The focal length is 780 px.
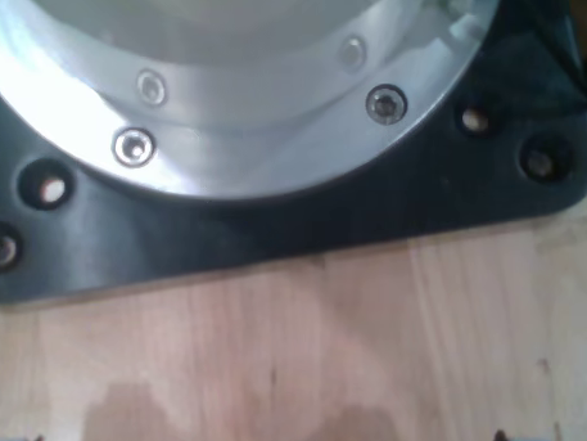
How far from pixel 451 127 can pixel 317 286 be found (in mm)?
46

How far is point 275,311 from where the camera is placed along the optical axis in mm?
174

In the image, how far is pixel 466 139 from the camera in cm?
17.5

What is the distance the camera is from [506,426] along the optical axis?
0.555 ft

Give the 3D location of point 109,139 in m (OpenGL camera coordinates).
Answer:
(-0.038, 0.017, -0.164)

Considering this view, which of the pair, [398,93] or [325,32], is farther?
[398,93]

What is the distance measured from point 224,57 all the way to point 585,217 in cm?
9.0

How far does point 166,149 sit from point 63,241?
0.105ft

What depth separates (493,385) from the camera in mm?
171

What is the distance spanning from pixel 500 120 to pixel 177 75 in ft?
0.239

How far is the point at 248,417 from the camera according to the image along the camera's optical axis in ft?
0.556

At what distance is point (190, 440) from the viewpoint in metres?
0.169

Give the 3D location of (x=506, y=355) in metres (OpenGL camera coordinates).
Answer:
(0.047, -0.030, -0.172)

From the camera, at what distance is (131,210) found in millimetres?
174

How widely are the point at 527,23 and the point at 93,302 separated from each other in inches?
4.54

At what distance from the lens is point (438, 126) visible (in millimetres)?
175

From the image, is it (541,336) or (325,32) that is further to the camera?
(541,336)

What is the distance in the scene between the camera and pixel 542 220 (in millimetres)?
177

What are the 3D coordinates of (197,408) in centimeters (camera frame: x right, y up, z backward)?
(-2.1, -4.1, -17.0)

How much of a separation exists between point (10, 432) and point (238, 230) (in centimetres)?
6.6
